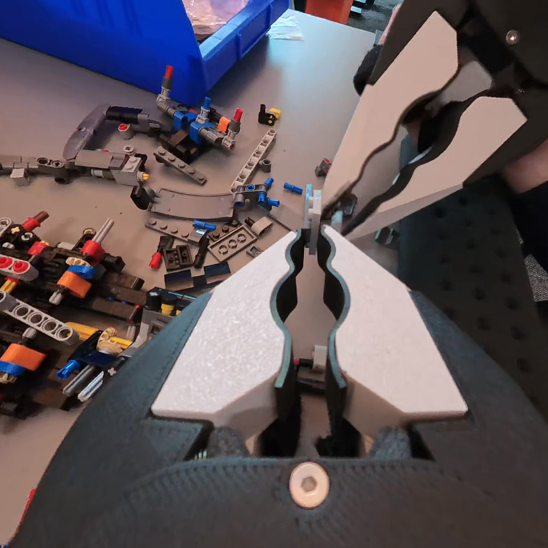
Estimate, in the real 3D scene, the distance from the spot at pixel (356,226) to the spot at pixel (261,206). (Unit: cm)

Roughly 10.9 centimetres.

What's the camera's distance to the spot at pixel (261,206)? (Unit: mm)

Its depth is about 248 millimetres.

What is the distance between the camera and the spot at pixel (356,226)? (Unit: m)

The depth is 0.156 metres.

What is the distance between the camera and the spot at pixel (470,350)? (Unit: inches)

Estimated at 2.8 inches.

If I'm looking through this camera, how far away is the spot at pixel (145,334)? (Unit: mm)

The depth is 174 millimetres.

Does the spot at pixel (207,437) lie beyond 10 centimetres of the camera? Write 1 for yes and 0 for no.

0

